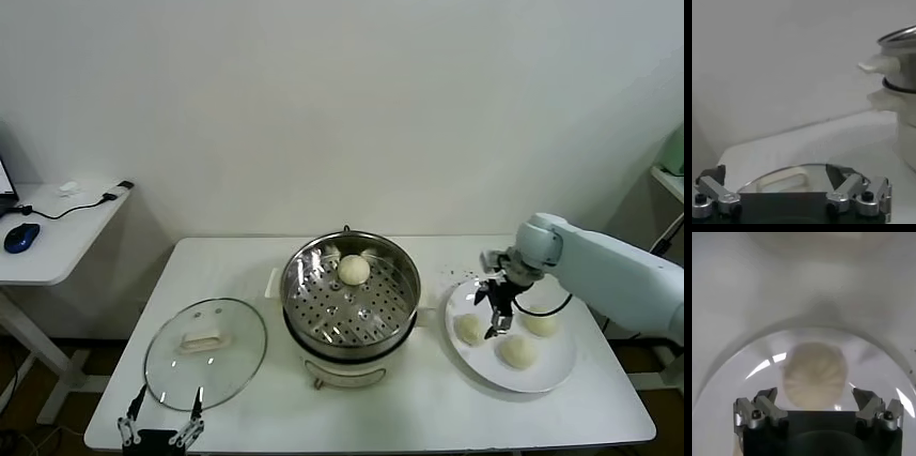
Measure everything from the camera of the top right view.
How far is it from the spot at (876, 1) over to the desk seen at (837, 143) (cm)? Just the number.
39.3
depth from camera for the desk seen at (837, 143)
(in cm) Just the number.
62.7
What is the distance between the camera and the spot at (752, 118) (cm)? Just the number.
77.1
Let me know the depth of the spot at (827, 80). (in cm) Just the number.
75.5
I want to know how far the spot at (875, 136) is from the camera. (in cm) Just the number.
61.6
